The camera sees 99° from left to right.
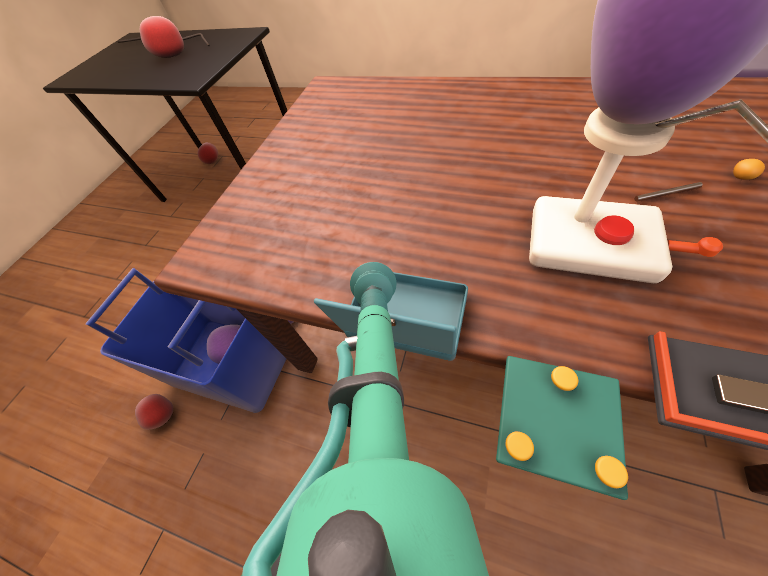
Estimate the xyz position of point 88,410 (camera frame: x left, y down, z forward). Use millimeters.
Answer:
(1239, 514, 1370)

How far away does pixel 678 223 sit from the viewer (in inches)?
25.28

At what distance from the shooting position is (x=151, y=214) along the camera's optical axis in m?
2.052

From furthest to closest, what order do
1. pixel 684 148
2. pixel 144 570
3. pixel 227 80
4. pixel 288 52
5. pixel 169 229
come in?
1. pixel 227 80
2. pixel 288 52
3. pixel 169 229
4. pixel 144 570
5. pixel 684 148

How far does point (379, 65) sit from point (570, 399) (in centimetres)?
267.9

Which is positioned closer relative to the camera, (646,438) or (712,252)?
(712,252)

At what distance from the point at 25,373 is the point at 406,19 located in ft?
9.464

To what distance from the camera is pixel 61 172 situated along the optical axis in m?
2.104

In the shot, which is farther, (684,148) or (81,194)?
(81,194)

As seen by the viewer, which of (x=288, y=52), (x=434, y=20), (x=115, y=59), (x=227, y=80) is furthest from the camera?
(x=227, y=80)

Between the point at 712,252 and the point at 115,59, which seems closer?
the point at 712,252

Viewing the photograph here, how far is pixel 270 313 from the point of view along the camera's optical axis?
2.228 feet

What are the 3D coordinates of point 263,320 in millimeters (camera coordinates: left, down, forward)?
(351, 95, 951)

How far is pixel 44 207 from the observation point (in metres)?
2.053

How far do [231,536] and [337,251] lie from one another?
102.9 cm

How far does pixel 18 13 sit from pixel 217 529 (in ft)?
9.302

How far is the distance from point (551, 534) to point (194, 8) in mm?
3746

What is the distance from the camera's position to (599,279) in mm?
597

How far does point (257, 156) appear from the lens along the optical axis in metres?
0.963

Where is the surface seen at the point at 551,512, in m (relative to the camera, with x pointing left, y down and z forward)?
(-0.507, 0.680, 0.989)

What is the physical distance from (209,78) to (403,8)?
4.869ft

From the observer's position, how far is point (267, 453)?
3.890ft

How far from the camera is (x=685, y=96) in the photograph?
353 millimetres
